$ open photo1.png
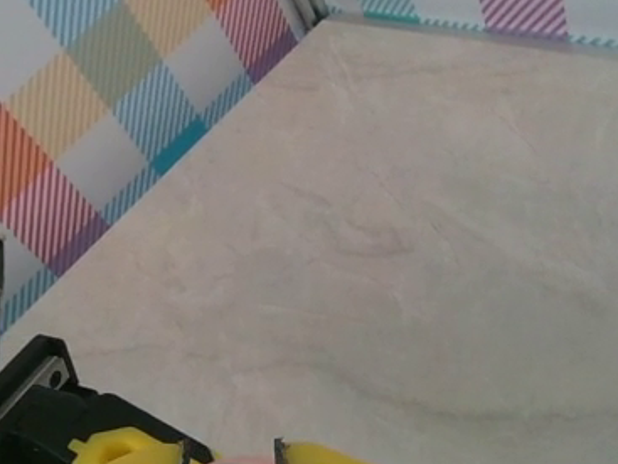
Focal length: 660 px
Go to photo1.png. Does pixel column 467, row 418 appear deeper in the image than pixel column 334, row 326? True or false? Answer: false
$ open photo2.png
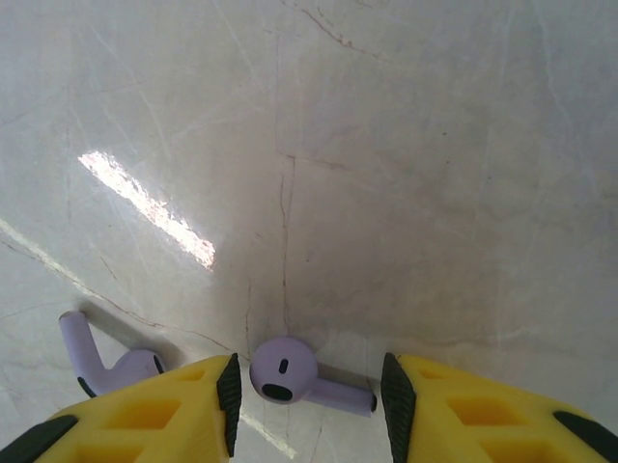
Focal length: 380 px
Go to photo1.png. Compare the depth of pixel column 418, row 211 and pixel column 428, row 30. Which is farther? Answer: pixel column 428, row 30
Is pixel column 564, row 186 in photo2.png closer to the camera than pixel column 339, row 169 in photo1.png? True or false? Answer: true
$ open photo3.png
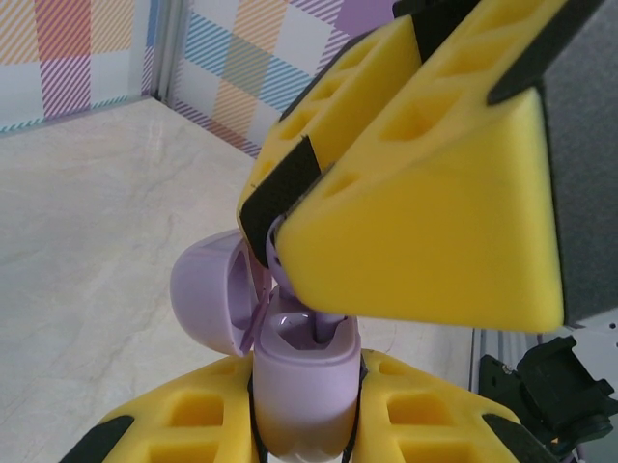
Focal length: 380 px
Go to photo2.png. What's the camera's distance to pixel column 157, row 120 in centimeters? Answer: 8.1 centimeters
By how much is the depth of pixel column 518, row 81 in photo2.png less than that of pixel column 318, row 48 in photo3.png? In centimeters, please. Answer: 58.1 centimeters
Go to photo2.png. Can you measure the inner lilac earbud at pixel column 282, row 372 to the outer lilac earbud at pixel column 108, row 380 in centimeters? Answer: 4.6 centimeters
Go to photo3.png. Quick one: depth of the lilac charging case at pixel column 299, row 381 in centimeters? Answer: 6.2 centimeters
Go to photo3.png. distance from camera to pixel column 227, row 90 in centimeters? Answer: 75.4 centimeters
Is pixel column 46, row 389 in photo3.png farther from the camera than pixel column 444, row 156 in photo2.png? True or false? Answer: true
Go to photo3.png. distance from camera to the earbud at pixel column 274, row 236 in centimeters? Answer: 6.4 centimeters
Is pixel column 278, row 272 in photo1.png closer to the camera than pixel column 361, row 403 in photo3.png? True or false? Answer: false
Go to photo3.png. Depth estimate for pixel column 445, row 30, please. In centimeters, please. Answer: 8.8 centimeters
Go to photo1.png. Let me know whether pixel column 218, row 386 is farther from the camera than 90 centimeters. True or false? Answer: false
